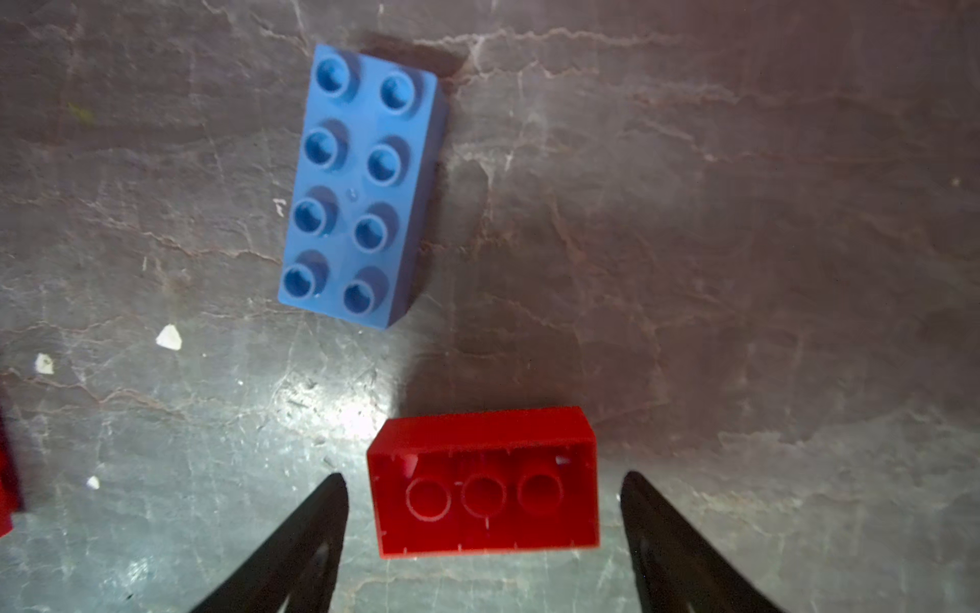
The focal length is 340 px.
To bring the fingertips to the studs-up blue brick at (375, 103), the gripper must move 2.8 cm left, 9.0 cm up and 3.5 cm forward.
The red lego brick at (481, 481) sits 0.7 cm from the gripper's fingertips.
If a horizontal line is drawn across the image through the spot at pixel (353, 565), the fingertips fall above it.
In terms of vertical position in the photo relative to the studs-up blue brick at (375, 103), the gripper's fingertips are further down.
